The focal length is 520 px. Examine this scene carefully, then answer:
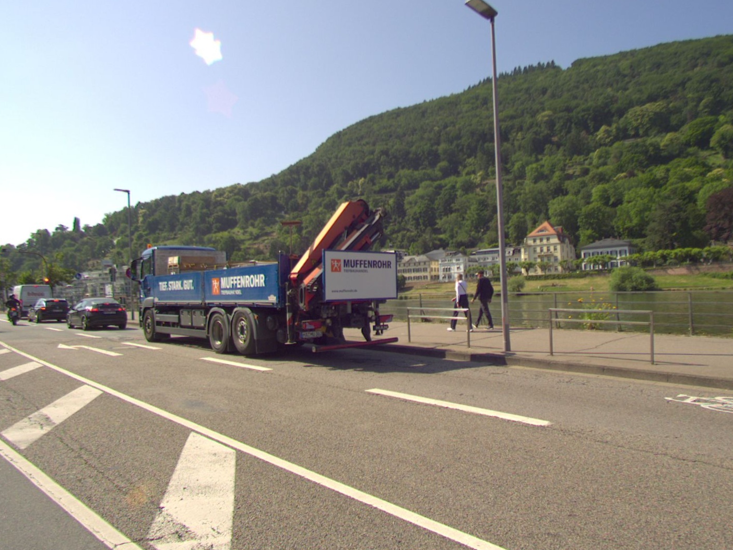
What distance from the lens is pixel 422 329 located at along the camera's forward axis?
17067 millimetres

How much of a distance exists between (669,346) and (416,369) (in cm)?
570

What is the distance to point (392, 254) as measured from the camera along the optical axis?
1127 cm

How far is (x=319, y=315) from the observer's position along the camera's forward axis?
11.0 m

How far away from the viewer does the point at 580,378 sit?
857cm

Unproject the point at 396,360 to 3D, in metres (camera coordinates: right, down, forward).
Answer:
(0.67, 1.82, 11.38)

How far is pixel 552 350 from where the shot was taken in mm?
10271

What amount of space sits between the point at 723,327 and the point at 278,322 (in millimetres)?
10336

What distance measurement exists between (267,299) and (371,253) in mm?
2492

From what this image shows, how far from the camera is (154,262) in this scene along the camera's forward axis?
16.6 m

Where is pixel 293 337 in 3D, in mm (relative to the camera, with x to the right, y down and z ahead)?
(-1480, 1228, 10661)

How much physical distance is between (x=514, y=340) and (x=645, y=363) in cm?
438

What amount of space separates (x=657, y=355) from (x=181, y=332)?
39.6ft

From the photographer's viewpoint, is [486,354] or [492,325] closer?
[486,354]

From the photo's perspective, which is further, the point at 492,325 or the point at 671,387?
the point at 492,325

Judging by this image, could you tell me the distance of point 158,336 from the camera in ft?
54.7

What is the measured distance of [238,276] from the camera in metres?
12.2

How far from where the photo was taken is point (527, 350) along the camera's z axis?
11312mm

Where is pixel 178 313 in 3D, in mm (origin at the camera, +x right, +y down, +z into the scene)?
(-5943, 1183, 16654)

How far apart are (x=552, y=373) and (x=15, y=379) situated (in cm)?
973

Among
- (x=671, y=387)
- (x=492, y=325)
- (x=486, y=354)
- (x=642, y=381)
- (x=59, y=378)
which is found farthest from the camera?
(x=492, y=325)

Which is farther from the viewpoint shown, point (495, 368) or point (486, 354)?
point (486, 354)

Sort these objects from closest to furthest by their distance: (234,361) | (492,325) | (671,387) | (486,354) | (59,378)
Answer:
(671,387)
(59,378)
(486,354)
(234,361)
(492,325)
